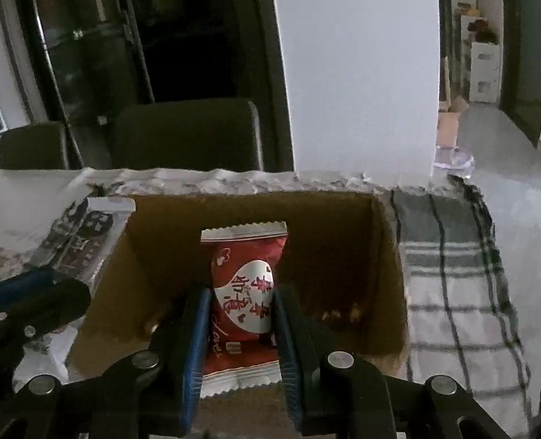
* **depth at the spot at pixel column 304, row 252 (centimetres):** 29.7
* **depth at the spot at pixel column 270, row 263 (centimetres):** 13.0
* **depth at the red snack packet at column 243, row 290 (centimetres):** 11.9
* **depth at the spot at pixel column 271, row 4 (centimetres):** 106.5
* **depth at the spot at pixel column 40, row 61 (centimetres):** 149.8
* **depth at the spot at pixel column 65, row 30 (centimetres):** 139.1
